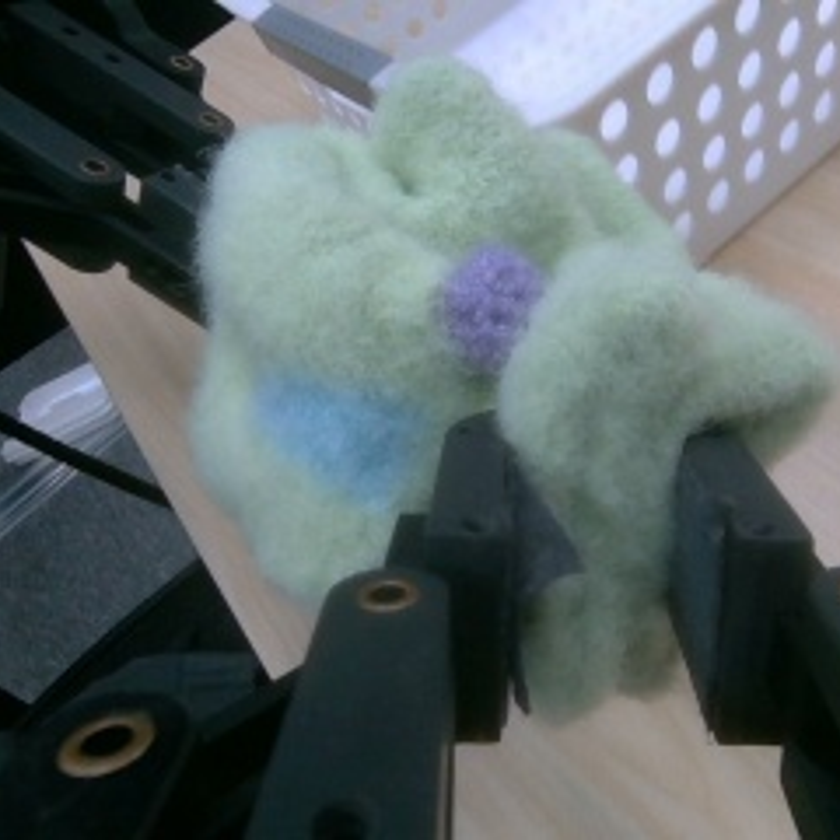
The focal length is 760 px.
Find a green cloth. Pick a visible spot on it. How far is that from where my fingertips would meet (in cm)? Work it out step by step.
Where the fingertips would meet: pixel (573, 464), depth ≈ 11.2 cm
Green cloth: pixel (474, 330), depth ≈ 9.2 cm
Forward = object depth - fingertip depth = 9.2 - 11.2 = -2.0 cm
Right of the fingertips ≈ -1.4 cm
Down from the fingertips ≈ -1.7 cm
Distance = √(forward² + right² + down²) = √((-2.0)² + (-1.4)² + (-1.7)²) = 3.0 cm
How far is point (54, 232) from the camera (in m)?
0.141
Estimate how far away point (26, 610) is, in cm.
117.9
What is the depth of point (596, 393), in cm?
8.5
